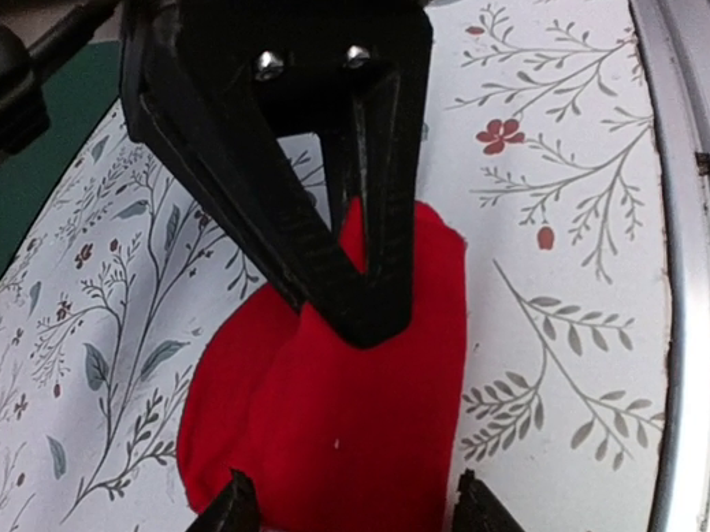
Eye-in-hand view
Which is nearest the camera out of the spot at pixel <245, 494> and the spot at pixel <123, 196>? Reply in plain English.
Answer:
Closer: the spot at pixel <245, 494>
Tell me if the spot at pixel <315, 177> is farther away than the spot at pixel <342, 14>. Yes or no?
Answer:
Yes.
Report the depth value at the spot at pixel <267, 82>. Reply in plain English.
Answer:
Depth: 8.6 cm.
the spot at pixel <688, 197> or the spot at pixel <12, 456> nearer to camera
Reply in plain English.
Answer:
That's the spot at pixel <688, 197>.
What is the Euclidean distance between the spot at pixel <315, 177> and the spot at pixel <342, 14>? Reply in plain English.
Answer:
About 10.1 cm apart.
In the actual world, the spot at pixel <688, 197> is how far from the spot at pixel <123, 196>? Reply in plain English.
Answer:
They're about 27.6 cm apart.
